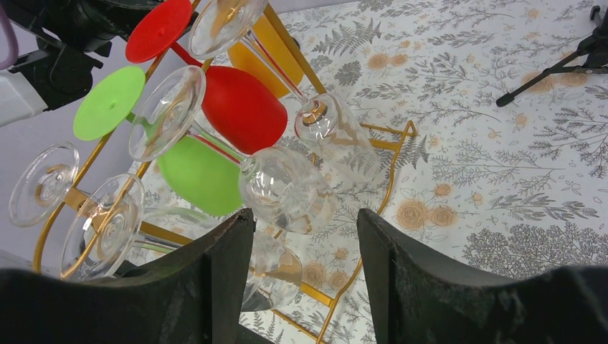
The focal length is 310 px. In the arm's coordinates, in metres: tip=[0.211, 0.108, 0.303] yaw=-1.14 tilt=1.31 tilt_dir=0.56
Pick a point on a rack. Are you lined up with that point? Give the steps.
Rack: at (74, 200)
Going straight down, the gripper lands at: (417, 273)
Gap right in the picture: about -0.178 m
Gap up in the picture: about 0.029 m
Picture right, in the arm's axes = (cos(yaw), sin(yaw)) = (cos(-1.14), sin(-1.14)) = (0.418, -0.909)
Picture up, in the arm's axes = (-sin(yaw), cos(yaw)) = (0.909, 0.418)
Move = gap right * picture right + gap up * picture up = -0.178 * (0.418, -0.909) + 0.029 * (0.909, 0.418) = (-0.048, 0.174) m
New position = tip + move = (0.211, 0.108) + (-0.048, 0.174) = (0.163, 0.282) m
Length of the move = sqrt((-0.048)^2 + 0.174^2) = 0.180 m
Lined up (within 0.02 m)? 0.180 >= 0.02, so no
